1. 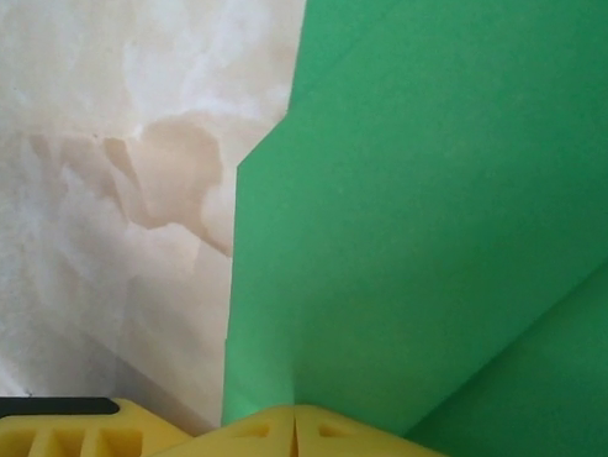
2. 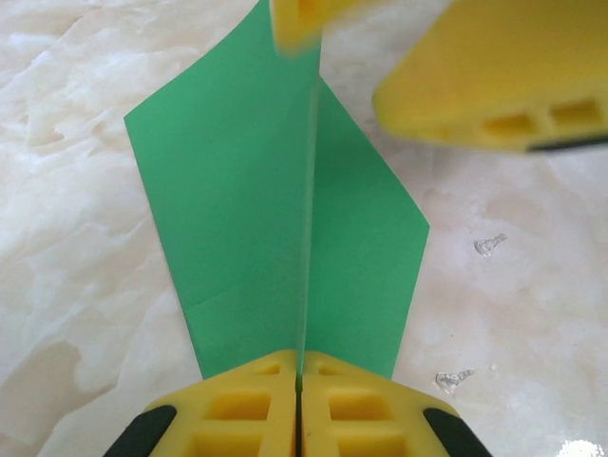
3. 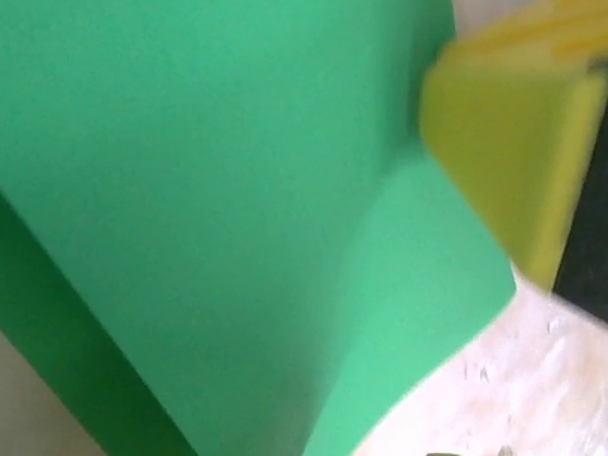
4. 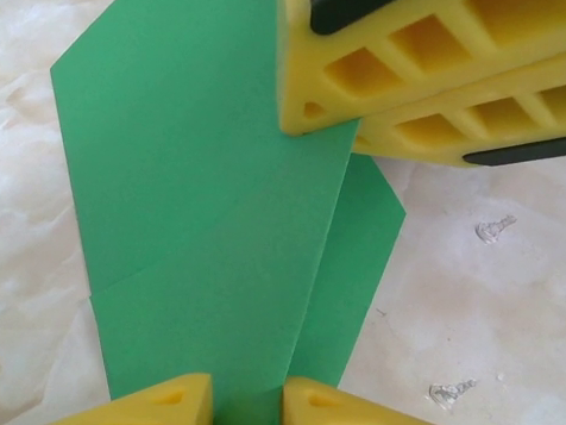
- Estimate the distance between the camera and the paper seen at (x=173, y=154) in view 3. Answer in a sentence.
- The paper seen at (x=173, y=154) in view 3 sits about 8.3 cm away.
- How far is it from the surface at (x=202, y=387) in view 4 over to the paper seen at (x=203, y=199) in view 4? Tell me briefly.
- Straight line: 5.0 cm.
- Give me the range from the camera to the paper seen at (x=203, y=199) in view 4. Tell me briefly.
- It's roughly 11.8 cm from the lens.
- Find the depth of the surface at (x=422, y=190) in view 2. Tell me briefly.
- 15.3 cm from the camera.
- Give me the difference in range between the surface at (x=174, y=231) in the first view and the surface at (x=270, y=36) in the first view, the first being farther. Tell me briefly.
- About 2.5 cm.
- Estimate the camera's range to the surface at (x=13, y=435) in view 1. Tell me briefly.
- Roughly 10.8 cm from the viewpoint.
